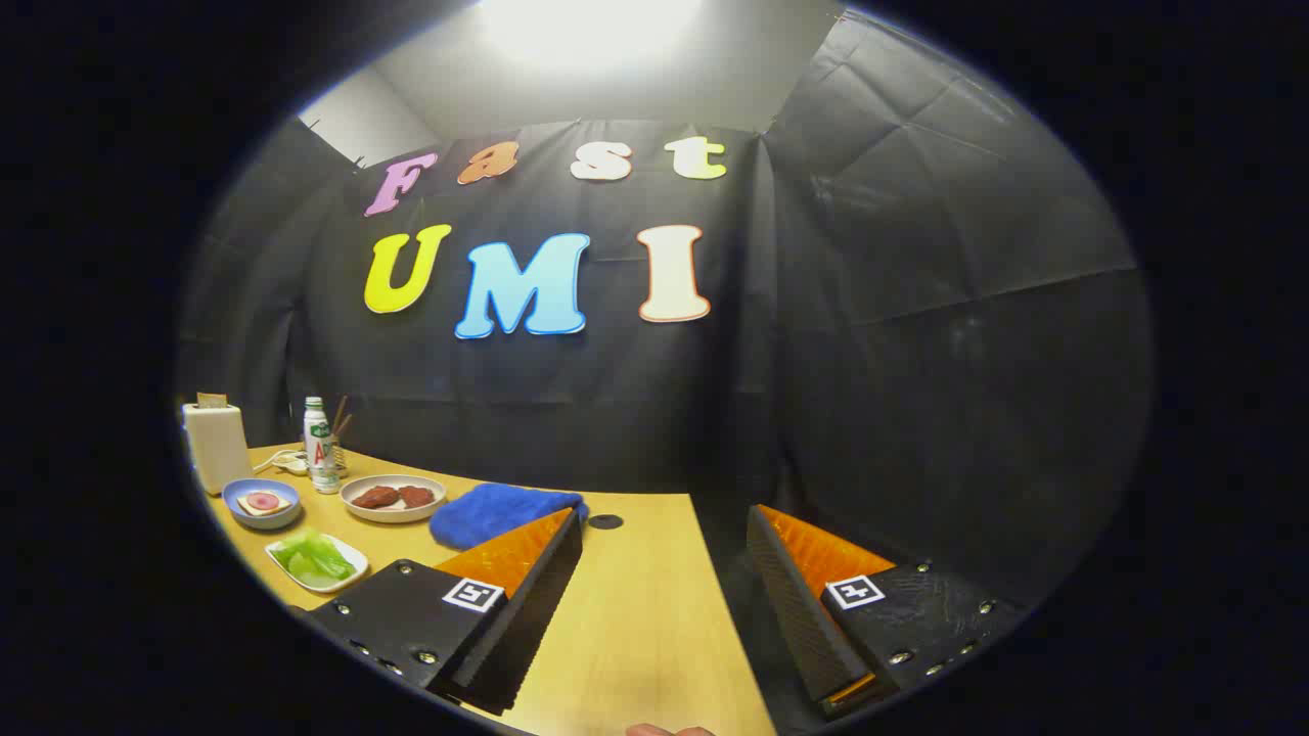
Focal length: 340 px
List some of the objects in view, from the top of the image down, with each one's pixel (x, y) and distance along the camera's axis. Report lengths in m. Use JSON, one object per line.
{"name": "blue letter M", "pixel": [497, 280], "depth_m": 0.745}
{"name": "blue towel", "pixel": [488, 511], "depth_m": 0.363}

